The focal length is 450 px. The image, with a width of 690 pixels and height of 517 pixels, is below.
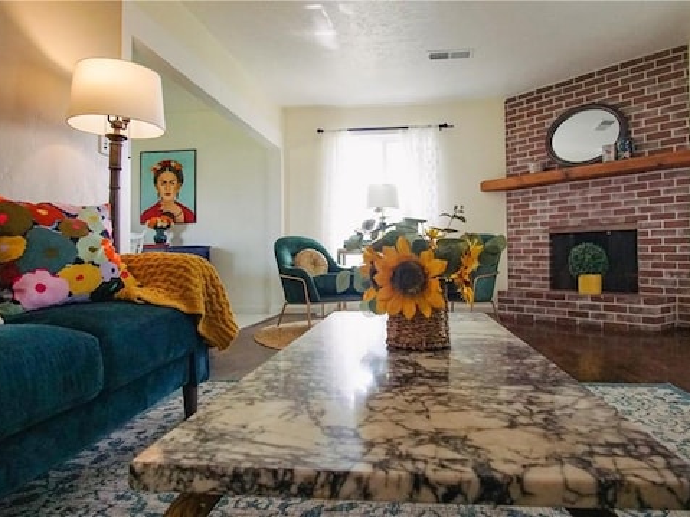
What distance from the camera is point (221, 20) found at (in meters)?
3.24

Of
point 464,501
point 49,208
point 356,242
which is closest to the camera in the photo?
point 464,501

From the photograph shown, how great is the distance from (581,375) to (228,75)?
11.2 feet

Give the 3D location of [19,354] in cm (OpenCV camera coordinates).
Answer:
(-65, 19, 93)

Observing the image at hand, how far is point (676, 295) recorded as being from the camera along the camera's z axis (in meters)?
3.49

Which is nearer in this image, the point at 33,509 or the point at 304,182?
the point at 33,509

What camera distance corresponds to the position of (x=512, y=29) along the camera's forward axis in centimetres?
329

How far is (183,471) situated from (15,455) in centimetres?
72

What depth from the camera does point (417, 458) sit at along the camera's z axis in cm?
46

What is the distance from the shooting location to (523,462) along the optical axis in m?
0.45

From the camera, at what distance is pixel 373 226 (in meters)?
1.10

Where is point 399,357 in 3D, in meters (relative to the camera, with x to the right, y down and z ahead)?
(0.12, 0.21, 0.93)

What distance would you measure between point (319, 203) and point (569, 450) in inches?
184

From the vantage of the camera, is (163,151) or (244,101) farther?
(163,151)

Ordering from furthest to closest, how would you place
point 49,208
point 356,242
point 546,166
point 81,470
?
point 546,166 → point 49,208 → point 81,470 → point 356,242

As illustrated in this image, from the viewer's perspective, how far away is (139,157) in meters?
5.27

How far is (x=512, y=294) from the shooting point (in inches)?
176

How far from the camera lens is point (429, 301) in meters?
0.92

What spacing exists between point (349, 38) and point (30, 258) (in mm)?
2828

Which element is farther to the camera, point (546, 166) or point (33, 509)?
point (546, 166)

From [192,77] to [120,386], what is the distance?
8.32 ft

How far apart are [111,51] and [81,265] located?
5.12 ft

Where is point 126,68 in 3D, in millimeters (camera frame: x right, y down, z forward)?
(-975, -851, 2062)
